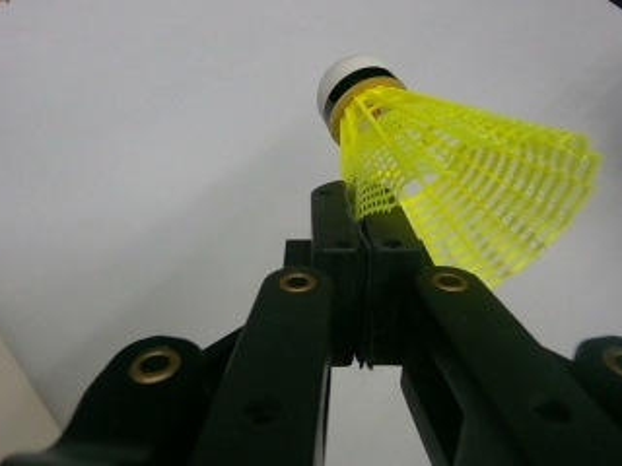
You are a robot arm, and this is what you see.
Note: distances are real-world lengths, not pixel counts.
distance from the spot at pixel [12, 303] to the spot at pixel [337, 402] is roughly 17.8 centimeters
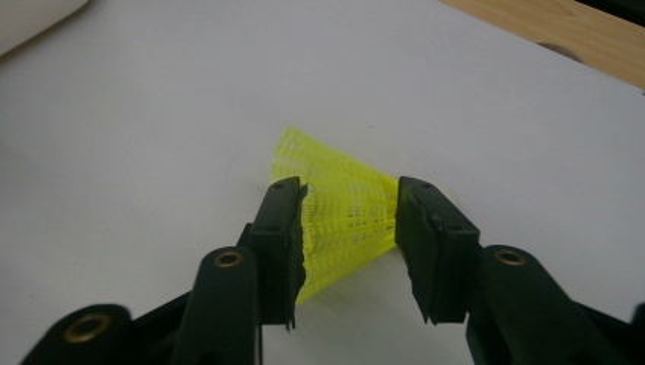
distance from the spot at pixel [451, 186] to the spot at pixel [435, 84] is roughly 6.8 centimeters
